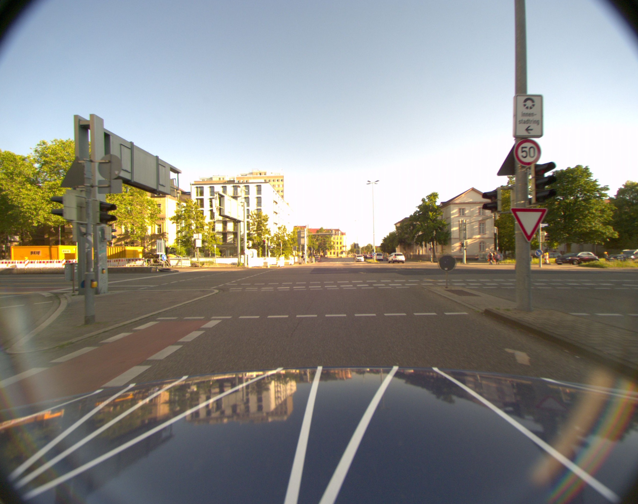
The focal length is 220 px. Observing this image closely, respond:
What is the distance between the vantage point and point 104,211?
17.2 feet

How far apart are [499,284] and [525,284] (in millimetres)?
1054

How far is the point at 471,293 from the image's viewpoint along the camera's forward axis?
8603 millimetres

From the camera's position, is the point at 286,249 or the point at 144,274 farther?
the point at 286,249

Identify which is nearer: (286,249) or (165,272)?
(165,272)

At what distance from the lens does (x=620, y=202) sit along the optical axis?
5815 cm

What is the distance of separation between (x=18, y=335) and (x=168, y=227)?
51569 millimetres

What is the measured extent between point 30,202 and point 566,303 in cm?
5212

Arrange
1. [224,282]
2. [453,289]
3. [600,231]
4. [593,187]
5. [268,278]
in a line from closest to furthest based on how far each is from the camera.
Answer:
1. [453,289]
2. [224,282]
3. [268,278]
4. [600,231]
5. [593,187]

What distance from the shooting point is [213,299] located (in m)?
8.49

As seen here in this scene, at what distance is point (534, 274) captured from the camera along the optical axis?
51.6 ft

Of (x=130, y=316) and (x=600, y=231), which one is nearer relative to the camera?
(x=130, y=316)

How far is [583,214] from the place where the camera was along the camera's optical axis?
37.3 metres

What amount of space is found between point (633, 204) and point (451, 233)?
53.4 meters

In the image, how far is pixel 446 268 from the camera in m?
8.53

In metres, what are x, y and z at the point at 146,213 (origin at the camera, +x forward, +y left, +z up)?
(40.98, 31.74, 7.45)

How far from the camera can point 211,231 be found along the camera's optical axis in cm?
5254

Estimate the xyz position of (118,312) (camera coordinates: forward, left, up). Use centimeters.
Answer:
(678, 611, -175)

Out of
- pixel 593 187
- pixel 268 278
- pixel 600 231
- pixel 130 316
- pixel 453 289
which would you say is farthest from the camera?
pixel 593 187

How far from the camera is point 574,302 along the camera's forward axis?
6.98m

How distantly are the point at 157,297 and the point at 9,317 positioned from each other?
3541 millimetres

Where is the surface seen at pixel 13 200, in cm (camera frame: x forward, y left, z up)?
(3363, 4603, 807)

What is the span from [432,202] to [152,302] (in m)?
56.3
